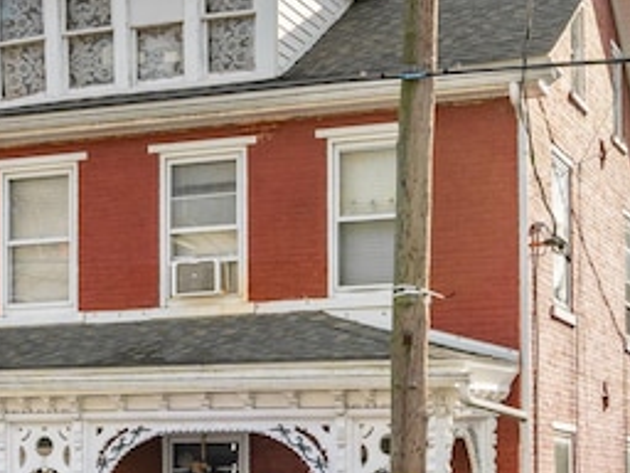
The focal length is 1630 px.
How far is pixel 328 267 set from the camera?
17034 mm

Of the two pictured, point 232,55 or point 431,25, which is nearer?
point 431,25

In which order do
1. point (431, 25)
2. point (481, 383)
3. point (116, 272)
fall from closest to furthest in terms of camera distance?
1. point (431, 25)
2. point (481, 383)
3. point (116, 272)

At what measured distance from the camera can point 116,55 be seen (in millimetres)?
18321

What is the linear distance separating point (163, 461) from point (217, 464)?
24.6 inches

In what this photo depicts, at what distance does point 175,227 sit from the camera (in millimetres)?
17775

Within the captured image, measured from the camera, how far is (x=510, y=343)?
16.4m

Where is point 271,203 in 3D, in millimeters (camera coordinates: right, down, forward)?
(-458, -351, 17340)

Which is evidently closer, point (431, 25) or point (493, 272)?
point (431, 25)

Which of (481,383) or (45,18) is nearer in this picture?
(481,383)

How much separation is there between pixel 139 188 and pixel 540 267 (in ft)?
14.6

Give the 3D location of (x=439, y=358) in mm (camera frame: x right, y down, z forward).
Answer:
(1078, 1058, 14179)

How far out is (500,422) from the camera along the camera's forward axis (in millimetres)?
16340

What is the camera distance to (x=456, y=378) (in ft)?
46.5

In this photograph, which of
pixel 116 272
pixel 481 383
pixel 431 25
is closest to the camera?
pixel 431 25

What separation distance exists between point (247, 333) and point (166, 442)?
1.98 m

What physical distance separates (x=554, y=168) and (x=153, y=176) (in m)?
4.39

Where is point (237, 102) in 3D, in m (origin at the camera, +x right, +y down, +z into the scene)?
(-0.82, -1.41, 17.19)

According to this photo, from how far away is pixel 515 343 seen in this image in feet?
53.7

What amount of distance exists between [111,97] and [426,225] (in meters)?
6.78

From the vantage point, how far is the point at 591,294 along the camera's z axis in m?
19.5

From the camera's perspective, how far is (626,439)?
2147 cm

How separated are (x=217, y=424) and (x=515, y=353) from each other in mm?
3209
